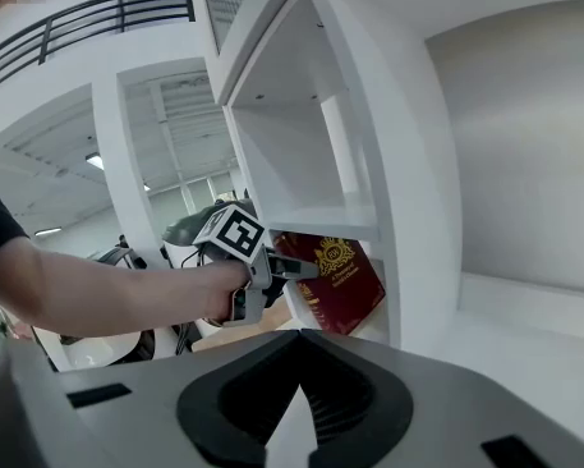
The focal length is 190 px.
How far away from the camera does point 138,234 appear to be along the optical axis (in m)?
1.175

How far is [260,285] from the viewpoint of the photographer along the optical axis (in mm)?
253

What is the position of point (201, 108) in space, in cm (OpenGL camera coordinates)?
(-130.8, 179.0, -234.5)

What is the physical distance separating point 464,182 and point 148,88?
251.0cm

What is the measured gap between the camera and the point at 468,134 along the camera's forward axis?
232 millimetres

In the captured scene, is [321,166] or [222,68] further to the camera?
[321,166]

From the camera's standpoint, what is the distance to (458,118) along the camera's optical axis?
234 mm

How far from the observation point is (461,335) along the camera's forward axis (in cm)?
25.4

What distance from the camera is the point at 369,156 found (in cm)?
13.4

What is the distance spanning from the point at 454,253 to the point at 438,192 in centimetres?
12.4

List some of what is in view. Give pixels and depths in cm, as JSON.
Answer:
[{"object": "book", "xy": [336, 278], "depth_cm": 35.5}]

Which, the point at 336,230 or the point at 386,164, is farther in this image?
the point at 336,230

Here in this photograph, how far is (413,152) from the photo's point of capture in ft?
0.500

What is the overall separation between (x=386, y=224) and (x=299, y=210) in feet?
0.844

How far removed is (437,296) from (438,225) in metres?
0.099

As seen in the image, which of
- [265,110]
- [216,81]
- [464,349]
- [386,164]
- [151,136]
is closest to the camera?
[386,164]

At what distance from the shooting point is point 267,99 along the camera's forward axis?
32.6 cm

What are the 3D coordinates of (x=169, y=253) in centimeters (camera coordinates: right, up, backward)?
(-58.7, -9.4, -84.1)
